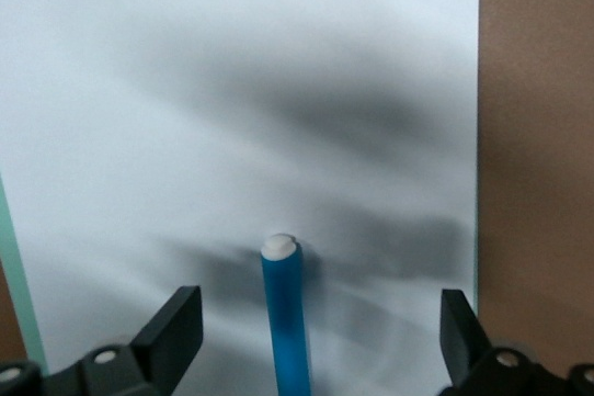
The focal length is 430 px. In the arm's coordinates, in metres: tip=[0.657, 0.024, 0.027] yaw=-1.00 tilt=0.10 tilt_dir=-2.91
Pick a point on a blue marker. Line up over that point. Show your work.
Blue marker: pixel (281, 253)
Spot straight below the gripper: (331, 264)
Error right in the image ≈ -0.021 m
Error up in the image ≈ 0.010 m
Image right, in the arm's axes = (cos(yaw), sin(yaw)) = (cos(-1.00), sin(-1.00)) = (0.540, -0.841)
Image up, in the arm's axes = (-sin(yaw), cos(yaw)) = (0.841, 0.540)
Move = error right · image right + error up · image up = -0.021 · (0.540, -0.841) + 0.010 · (0.841, 0.540) = (-0.003, 0.023) m
Target = tip + move = (0.657, 0.024) + (-0.003, 0.023) = (0.654, 0.047) m
Length of the move = √((-0.003)² + 0.023²) = 0.023 m
Lined up already (within 0.02 m)? 0.023 ≥ 0.02, so no
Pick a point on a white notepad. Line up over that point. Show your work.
White notepad: pixel (239, 61)
Spot straight below the gripper: (331, 264)
Error right in the image ≈ -0.036 m
Error up in the image ≈ 0.091 m
Image right, in the arm's axes = (cos(yaw), sin(yaw)) = (cos(-1.00), sin(-1.00)) = (0.540, -0.841)
Image up, in the arm's axes = (-sin(yaw), cos(yaw)) = (0.841, 0.540)
Move = error right · image right + error up · image up = -0.036 · (0.540, -0.841) + 0.091 · (0.841, 0.540) = (0.057, 0.079) m
Target = tip + move = (0.657, 0.024) + (0.057, 0.079) = (0.714, 0.103) m
Length of the move = √(0.057² + 0.079²) = 0.097 m
Lined up already (within 0.02 m)? 0.097 ≥ 0.02, so no
